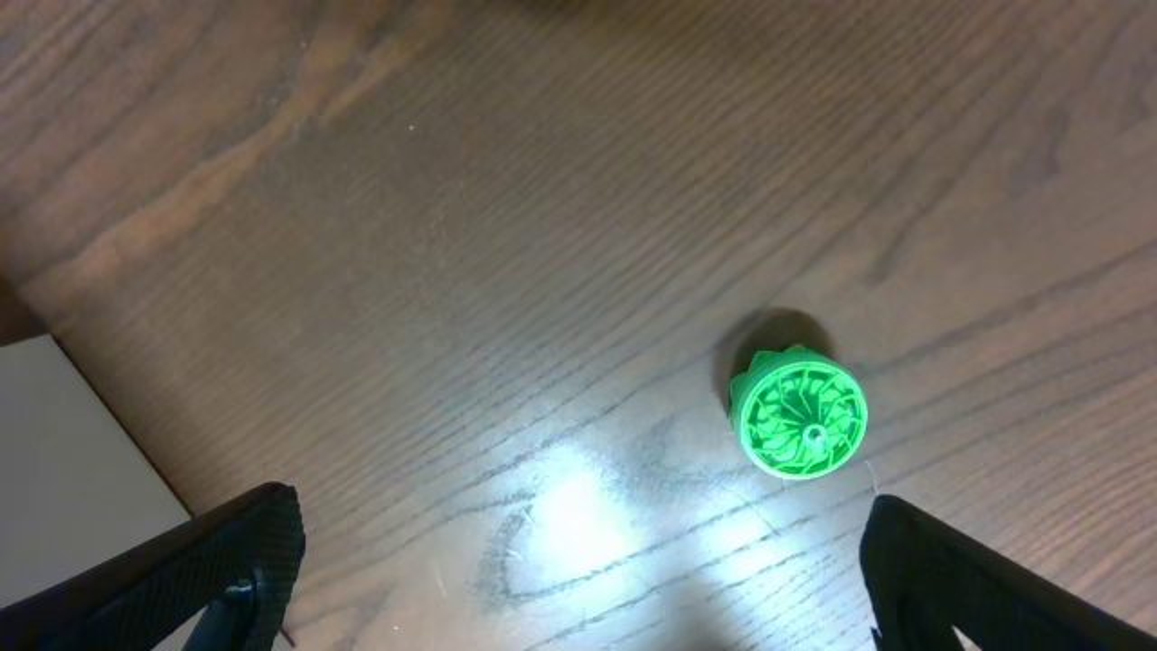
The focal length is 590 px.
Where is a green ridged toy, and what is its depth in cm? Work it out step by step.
Pixel: (798, 396)
Endpoints: (731, 413), (866, 413)
Span in the image = 866 - 731 = 135 px
Real span ≈ 5.3 cm
Distance from the camera = focal length × real span / span in the image = 590 × 5.3 / 135 = 23.2 cm
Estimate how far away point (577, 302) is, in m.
0.24
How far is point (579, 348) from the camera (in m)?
0.25
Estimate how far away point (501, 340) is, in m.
0.25
